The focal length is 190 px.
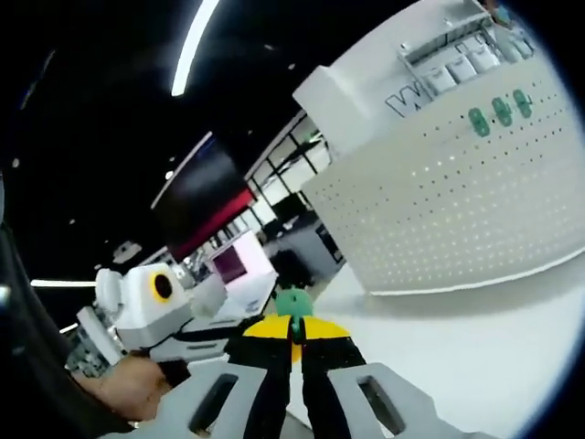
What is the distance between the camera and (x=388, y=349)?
1.020ft

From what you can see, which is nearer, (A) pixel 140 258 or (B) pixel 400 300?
(B) pixel 400 300

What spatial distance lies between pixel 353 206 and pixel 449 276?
278 mm

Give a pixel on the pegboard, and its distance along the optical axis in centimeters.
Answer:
[457,210], 25.2 centimeters

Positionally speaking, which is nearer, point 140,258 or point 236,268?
point 236,268

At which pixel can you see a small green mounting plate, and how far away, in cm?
[292, 302], 12.6 cm

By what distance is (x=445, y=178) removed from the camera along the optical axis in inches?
9.65

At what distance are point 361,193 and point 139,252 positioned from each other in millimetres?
5911

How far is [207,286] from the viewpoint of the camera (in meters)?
3.748

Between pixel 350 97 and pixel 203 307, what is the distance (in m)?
4.745

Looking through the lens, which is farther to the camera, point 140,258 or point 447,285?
point 140,258

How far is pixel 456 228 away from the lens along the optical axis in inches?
10.50

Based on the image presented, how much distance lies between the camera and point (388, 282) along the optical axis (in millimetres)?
450

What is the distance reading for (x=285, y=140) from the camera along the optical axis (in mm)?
4193

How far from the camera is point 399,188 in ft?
1.038

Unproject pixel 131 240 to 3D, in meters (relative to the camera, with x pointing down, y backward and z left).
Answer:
(0.370, -3.546, 4.116)

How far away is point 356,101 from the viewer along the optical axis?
2207mm

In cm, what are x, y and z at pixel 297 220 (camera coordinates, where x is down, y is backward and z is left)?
(-8.6, -314.5, -2.9)

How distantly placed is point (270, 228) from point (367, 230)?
277.0cm
